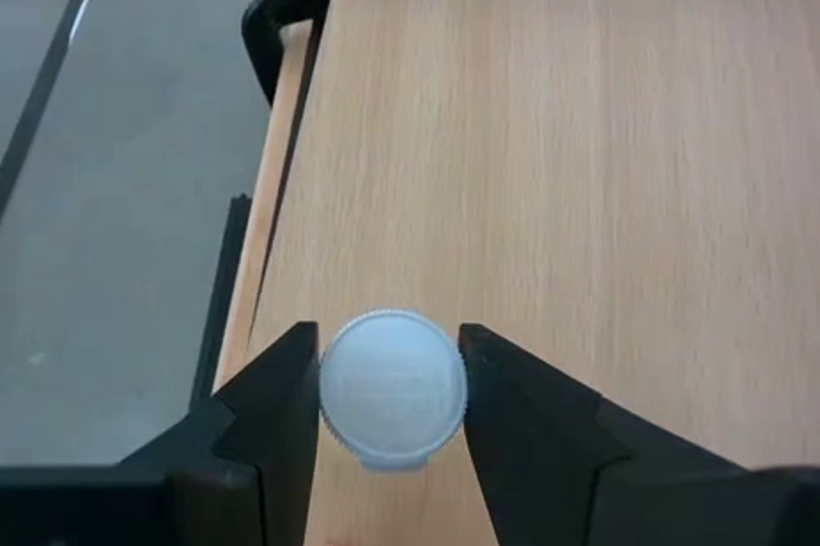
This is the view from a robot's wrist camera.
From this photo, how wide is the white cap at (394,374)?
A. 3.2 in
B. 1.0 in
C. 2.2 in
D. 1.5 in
B. 1.0 in
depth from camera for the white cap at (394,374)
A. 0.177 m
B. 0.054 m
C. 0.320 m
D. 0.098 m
D. 0.098 m
